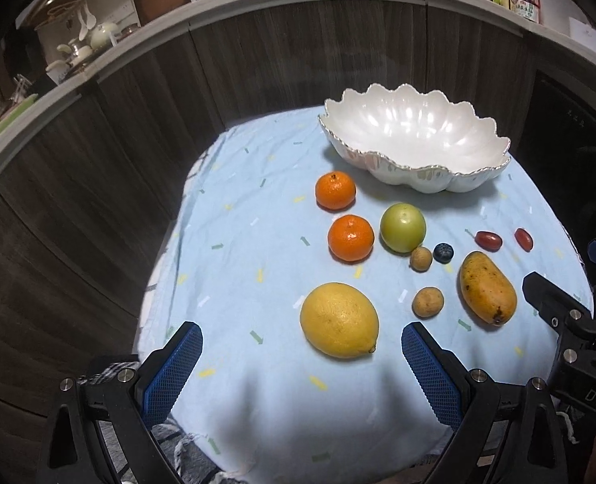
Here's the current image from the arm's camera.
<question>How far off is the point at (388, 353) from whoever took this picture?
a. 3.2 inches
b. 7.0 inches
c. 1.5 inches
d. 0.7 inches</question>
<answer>b</answer>
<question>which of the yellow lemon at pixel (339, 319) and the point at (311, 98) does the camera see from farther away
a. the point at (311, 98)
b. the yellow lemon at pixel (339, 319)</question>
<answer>a</answer>
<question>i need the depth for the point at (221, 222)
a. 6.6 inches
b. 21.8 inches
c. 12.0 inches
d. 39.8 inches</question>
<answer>c</answer>
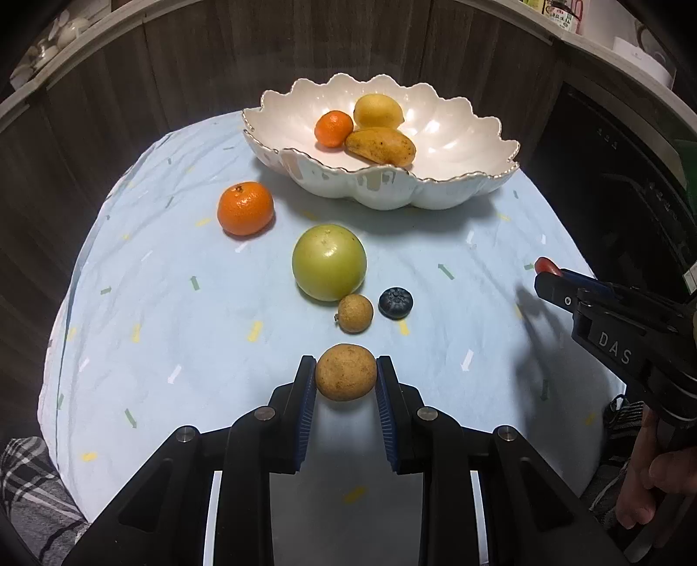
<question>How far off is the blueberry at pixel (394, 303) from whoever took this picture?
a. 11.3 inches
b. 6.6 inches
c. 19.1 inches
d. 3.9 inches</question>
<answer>b</answer>
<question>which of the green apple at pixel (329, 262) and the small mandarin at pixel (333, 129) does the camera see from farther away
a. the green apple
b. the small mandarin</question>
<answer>b</answer>
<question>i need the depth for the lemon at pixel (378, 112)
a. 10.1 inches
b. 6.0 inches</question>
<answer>a</answer>
